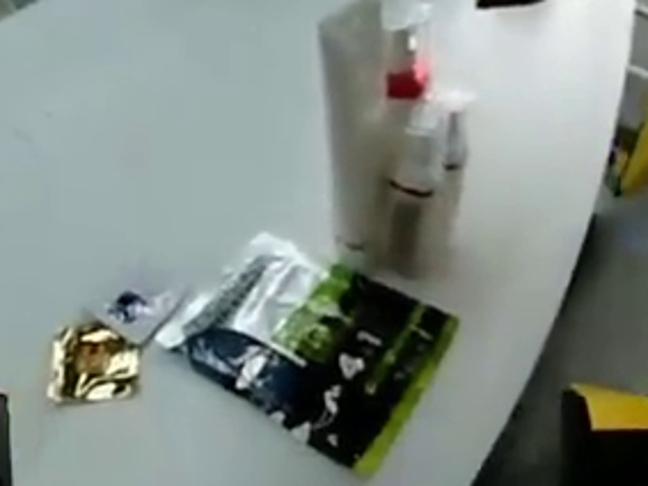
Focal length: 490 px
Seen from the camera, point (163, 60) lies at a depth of fifty-eight centimetres.
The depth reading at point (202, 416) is twenty-seven centimetres.
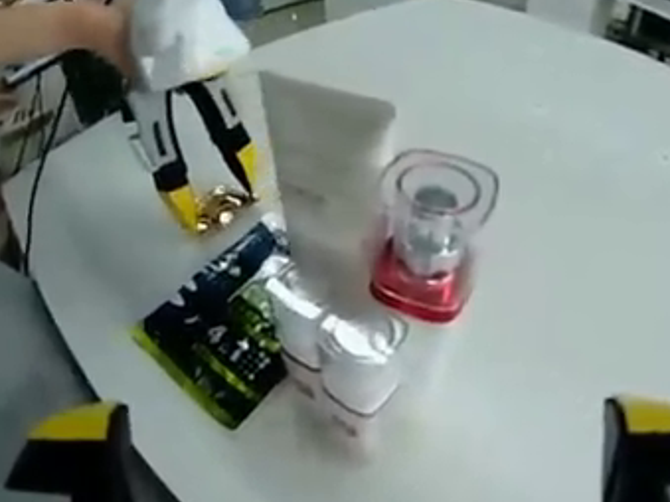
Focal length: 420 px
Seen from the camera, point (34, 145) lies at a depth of one hundred three centimetres.
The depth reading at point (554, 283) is thirty centimetres.
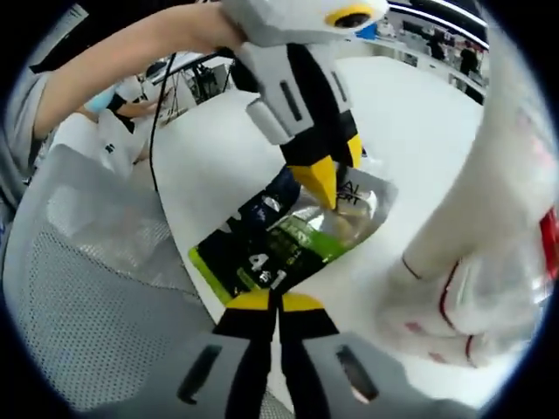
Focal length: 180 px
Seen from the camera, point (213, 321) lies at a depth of twelve centimetres.
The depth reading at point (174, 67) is twenty-nine centimetres.
